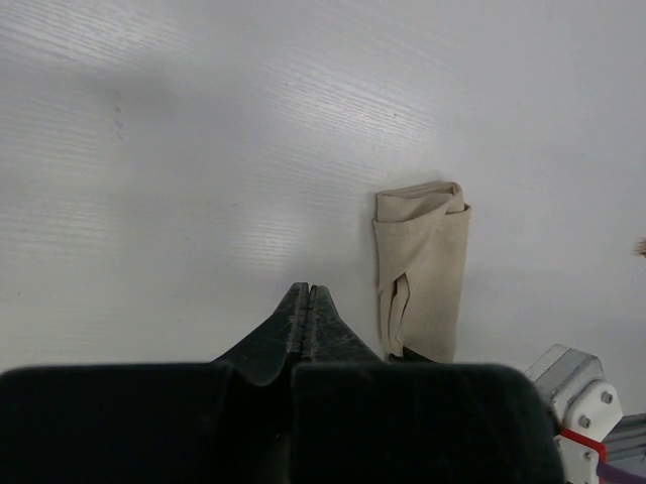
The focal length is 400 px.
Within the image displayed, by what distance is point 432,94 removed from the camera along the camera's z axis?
29.3 centimetres

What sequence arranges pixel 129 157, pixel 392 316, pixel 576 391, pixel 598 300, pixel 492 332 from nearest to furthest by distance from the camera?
pixel 576 391
pixel 129 157
pixel 392 316
pixel 492 332
pixel 598 300

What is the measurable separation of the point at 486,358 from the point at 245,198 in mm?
332

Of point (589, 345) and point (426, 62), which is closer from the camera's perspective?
point (426, 62)

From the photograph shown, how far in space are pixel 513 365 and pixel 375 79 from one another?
0.375 m

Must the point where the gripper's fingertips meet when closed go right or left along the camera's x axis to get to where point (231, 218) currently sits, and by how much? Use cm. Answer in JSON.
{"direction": "left", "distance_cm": 5.8}

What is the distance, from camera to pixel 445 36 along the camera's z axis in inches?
11.01

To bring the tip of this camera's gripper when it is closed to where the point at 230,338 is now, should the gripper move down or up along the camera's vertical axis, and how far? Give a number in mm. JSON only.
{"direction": "down", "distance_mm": 53}

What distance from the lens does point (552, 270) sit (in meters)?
0.431

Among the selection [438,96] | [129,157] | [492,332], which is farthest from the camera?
[492,332]

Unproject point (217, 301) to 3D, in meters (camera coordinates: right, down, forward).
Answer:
(-0.078, 0.039, 0.285)

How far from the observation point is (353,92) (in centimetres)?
26.8

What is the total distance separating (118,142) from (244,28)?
0.098 m

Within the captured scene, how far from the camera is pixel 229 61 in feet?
0.758

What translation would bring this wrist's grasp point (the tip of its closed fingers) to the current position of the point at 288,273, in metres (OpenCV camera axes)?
(-0.023, 0.003, 0.150)

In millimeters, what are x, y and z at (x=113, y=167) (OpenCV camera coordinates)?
(-123, -46, 227)

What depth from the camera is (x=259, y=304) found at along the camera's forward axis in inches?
11.77

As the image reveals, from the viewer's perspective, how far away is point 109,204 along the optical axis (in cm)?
23.4

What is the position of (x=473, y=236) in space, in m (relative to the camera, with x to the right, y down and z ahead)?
(0.137, -0.010, 0.364)

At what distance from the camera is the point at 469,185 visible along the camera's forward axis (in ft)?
1.111

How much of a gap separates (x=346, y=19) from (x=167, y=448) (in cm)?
27.2

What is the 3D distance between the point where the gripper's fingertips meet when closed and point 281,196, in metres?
0.138

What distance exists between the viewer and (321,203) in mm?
289

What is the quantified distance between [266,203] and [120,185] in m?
0.091

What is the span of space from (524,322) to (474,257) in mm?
133

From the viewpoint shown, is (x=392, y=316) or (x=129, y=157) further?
(x=392, y=316)

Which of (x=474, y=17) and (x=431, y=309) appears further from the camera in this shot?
(x=431, y=309)
